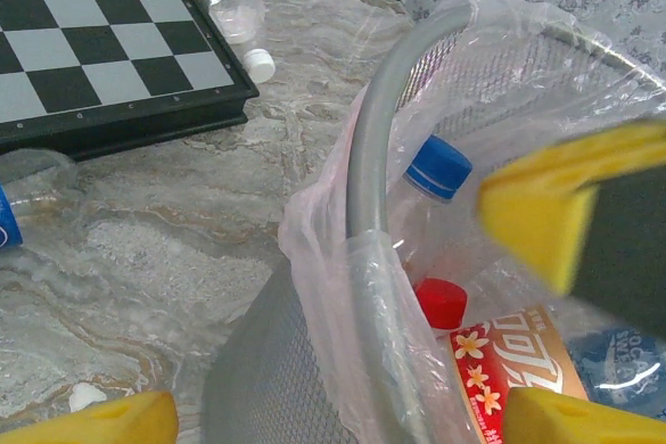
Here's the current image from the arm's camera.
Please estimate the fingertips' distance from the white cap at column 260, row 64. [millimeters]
415
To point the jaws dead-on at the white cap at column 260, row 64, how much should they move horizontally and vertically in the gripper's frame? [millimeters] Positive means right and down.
[-76, -45]
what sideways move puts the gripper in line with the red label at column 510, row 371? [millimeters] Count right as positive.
+75
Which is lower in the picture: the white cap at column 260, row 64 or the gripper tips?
the gripper tips
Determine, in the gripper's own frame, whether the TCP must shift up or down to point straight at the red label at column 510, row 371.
down
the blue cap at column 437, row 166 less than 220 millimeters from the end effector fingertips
yes
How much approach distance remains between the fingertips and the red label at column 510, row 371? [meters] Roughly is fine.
0.08
